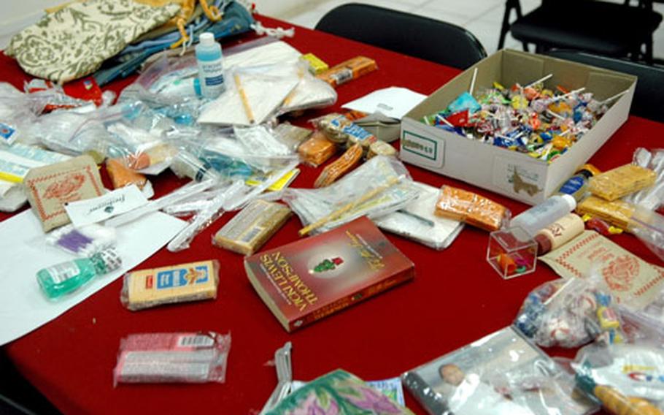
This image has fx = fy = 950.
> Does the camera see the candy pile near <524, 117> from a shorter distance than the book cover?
no
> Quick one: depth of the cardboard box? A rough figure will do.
The camera is 120 cm from the cardboard box.
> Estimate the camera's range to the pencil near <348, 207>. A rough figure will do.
About 120 cm from the camera.
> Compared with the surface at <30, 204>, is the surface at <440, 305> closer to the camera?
yes
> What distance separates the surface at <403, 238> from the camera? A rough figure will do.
That's 117 cm.
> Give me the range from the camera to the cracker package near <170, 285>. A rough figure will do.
I'd say 110 cm.
